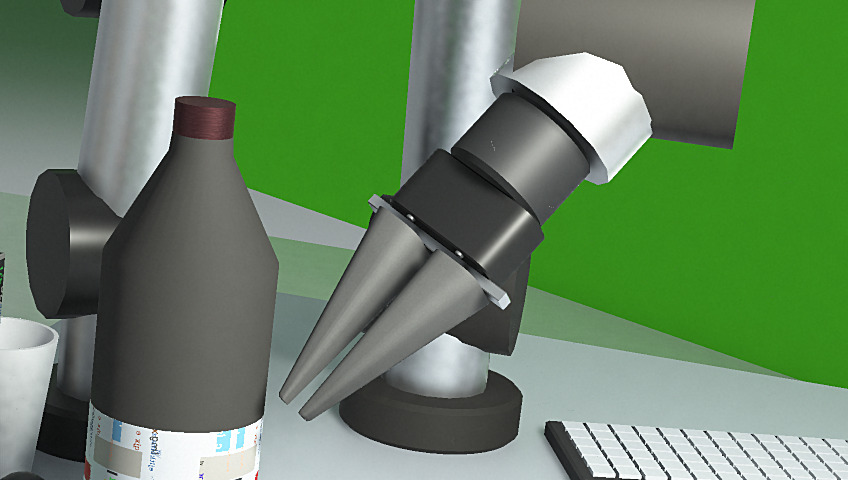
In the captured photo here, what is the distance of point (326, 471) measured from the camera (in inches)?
55.29

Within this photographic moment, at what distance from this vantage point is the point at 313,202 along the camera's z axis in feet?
20.500

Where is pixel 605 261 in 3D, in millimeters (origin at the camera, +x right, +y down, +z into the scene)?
(489, 58, 5433)

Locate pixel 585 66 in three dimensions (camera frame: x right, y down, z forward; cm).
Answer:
(8.0, -8.5, 99.2)

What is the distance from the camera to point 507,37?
1393 millimetres

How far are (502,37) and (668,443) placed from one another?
1.112ft

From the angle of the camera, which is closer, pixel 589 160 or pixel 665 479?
pixel 589 160

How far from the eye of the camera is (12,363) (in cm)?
128.0

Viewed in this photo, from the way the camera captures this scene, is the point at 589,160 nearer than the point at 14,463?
Yes

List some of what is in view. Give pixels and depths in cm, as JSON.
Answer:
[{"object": "bottle", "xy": [184, 317], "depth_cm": 96.7}]

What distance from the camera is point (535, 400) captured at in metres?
1.623

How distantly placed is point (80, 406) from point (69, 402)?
1.0 centimetres

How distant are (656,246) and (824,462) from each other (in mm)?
3819

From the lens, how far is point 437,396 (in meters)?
1.484

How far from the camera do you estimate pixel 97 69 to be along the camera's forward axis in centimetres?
132.5

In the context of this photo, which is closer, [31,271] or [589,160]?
[589,160]

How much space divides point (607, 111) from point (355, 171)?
5.120m

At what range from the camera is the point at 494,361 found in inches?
67.63
